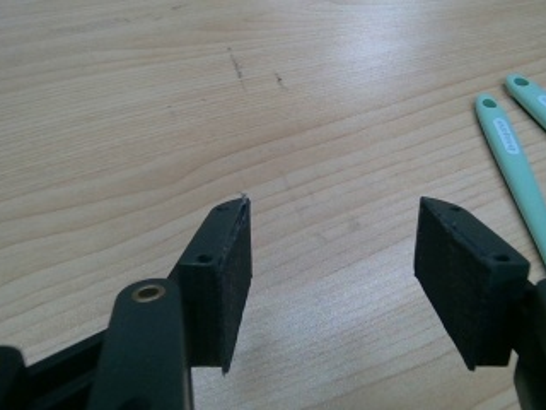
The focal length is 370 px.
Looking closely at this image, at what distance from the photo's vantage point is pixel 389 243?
16.1cm

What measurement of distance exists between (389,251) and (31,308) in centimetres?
14.8

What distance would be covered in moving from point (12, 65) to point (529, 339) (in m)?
0.280

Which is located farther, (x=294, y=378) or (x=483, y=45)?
(x=483, y=45)

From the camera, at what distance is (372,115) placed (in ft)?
0.659

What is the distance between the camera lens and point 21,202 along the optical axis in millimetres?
178

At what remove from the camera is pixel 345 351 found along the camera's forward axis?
138mm

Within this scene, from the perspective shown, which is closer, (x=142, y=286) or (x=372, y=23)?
(x=142, y=286)

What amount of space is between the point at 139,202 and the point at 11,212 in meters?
0.057

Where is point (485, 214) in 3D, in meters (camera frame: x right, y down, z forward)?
(0.099, 0.004, 0.166)

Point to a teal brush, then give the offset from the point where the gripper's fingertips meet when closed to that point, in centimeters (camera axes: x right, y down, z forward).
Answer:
[522, 183], offset (10.1, -1.8, 5.4)

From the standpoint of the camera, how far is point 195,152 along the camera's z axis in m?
0.190

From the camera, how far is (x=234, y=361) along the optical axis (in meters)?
0.138

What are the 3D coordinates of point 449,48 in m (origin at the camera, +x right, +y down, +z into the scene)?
(0.113, -0.100, 0.230)

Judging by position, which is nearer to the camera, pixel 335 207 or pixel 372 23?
pixel 335 207

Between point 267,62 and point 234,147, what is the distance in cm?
6.9

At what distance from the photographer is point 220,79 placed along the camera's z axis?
0.714 feet

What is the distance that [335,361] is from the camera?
0.136 m
